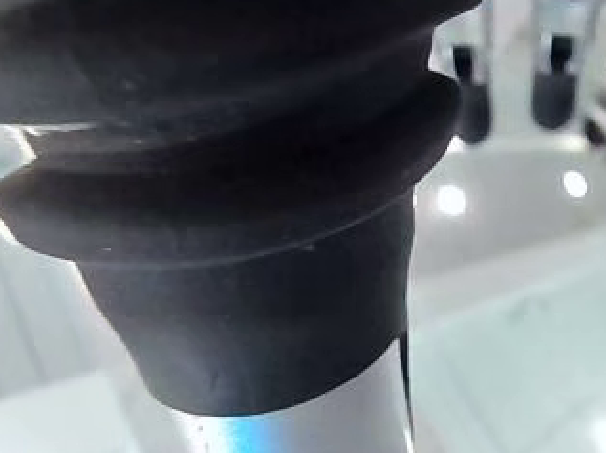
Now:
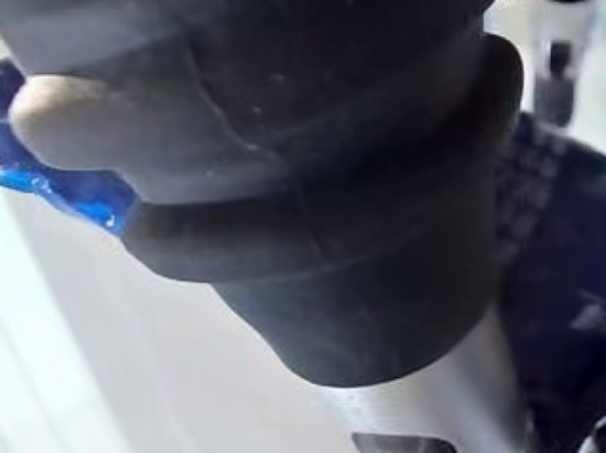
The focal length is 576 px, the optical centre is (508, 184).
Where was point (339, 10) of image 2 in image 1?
on the gripper
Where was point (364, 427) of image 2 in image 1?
on the gripper
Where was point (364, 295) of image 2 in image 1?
on the gripper
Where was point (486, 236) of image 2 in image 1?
on the gripper
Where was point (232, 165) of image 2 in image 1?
on the gripper
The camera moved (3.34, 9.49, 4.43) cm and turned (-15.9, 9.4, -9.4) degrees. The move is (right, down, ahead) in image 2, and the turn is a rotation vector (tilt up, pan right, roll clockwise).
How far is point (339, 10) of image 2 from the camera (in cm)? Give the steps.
In image 1: it moves with the camera, so can't triangulate
Depth ≈ 5.6 cm
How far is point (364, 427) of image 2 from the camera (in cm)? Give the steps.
In image 1: it moves with the camera, so can't triangulate
Depth ≈ 9.7 cm
